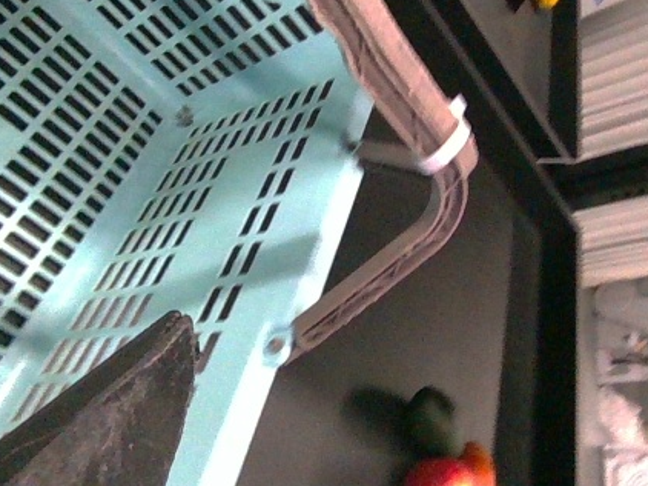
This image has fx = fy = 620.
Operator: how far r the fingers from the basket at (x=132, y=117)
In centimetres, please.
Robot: Around 44.1 cm, I'd say.
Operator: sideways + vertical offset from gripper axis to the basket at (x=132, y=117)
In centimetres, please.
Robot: Move 20.6 cm left and 11.4 cm down.
